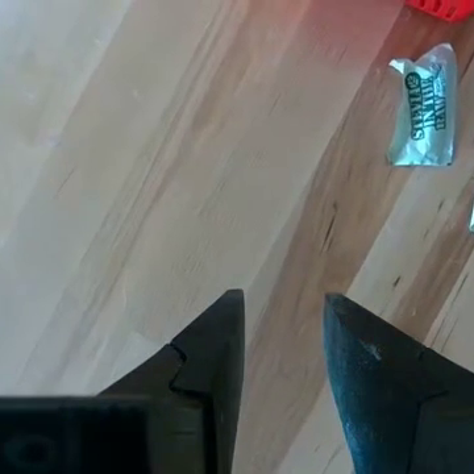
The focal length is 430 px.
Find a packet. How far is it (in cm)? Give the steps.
Pixel: (424, 129)
Opposite edges: (420, 164), (423, 54)
Apparent size = sqrt((423 - 420)^2 + (164 - 54)^2) = 110 px
Actual size: about 5.5 cm
Depth = focal length * actual size / apparent size = 430 * 5.5 / 110 = 21.5 cm
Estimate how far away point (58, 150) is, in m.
0.24
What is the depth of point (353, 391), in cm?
9.3
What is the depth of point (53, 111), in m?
0.24
